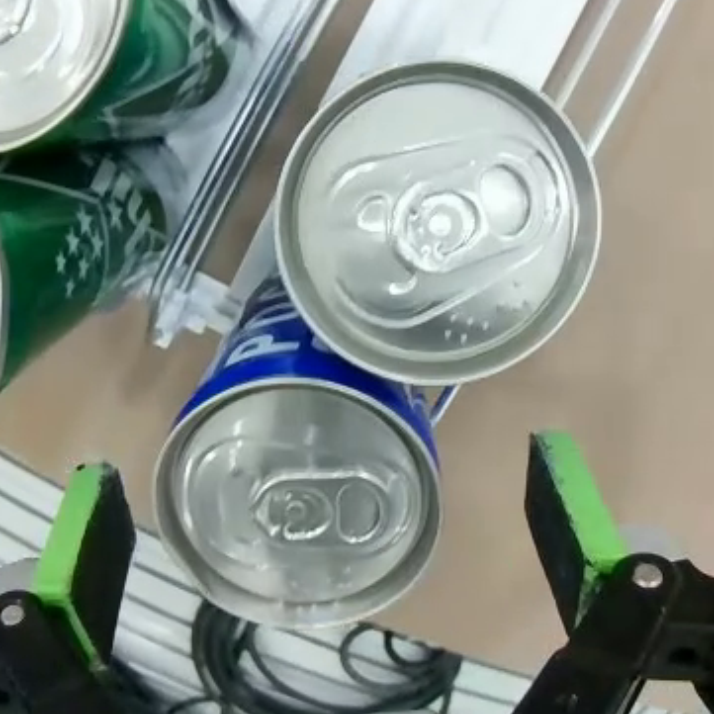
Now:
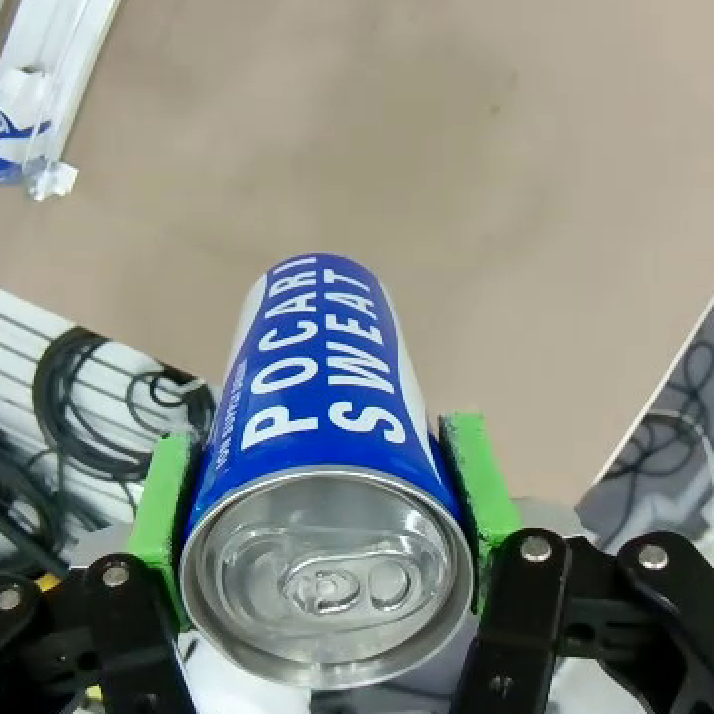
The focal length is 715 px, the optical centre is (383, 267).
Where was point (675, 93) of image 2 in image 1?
out of view
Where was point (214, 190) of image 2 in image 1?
[654, 423]
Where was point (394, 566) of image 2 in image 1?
moved
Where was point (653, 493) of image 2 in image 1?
out of view
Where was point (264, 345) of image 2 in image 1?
moved
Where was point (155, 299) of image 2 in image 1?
[521, 586]
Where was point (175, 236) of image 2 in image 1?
hidden
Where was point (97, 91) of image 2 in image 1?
hidden
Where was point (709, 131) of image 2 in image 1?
out of view
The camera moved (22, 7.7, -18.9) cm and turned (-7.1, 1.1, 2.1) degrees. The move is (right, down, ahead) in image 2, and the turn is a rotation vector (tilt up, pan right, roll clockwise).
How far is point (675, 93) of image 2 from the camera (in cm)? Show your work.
In image 1: out of view, so can't triangulate
Estimated depth ≈ 47.5 cm
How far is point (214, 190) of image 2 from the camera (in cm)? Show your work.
In image 1: (654, 423)
Lens distortion: too large to triangulate
Estimated depth ≈ 46.9 cm
